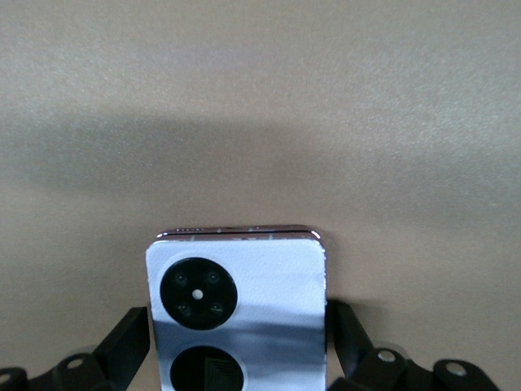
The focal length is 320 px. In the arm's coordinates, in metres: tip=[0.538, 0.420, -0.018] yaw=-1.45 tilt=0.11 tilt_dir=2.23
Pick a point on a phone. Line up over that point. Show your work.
Phone: at (238, 293)
Spot straight below the gripper: (241, 311)
Error right in the image: about 0.004 m
Error up in the image: about 0.028 m
Image right, in the arm's axes = (cos(yaw), sin(yaw)) = (cos(-1.45), sin(-1.45)) = (0.121, -0.993)
Image up, in the arm's axes = (-sin(yaw), cos(yaw)) = (0.993, 0.121)
Move = error right * image right + error up * image up = 0.004 * (0.121, -0.993) + 0.028 * (0.993, 0.121) = (0.028, -0.001) m
New position = tip + move = (0.538, 0.420) + (0.028, -0.001) = (0.566, 0.419) m
Distance to move = sqrt(0.028^2 + (-0.001)^2) = 0.028 m
Lined up to begin with (within 0.02 m)? 0.028 >= 0.02, so no
